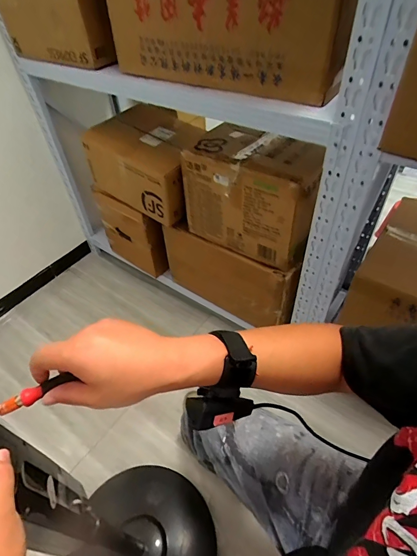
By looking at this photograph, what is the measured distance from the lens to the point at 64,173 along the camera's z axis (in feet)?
4.779

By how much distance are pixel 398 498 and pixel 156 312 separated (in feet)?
4.220

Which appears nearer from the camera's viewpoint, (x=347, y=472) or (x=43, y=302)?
(x=347, y=472)

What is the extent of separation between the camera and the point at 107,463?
43.29 inches

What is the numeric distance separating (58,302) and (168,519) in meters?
0.986

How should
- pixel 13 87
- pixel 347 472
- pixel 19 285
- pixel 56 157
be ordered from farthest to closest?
1. pixel 19 285
2. pixel 56 157
3. pixel 13 87
4. pixel 347 472

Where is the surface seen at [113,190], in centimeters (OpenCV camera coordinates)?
(-33.9, -31.4, 120.9)

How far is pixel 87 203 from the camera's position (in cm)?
157.2

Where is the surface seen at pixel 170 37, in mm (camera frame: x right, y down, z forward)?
(-88, -555, 784)

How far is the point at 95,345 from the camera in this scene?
0.297m

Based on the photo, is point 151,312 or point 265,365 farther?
point 151,312

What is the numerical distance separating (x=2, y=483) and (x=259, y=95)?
0.812 m

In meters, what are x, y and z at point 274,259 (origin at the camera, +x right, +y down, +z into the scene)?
(0.195, -0.056, 1.008)

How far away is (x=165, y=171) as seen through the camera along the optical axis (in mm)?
1003

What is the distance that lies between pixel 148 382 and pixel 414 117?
0.641m

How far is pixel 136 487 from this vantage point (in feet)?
3.206

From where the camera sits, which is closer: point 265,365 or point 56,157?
point 265,365

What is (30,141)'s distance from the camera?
1.397m

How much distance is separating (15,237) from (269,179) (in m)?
1.234

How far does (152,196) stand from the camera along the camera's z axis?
1091 mm

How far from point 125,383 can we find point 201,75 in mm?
763

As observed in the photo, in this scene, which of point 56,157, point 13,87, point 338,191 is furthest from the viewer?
point 56,157

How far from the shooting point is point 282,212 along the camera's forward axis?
2.875ft
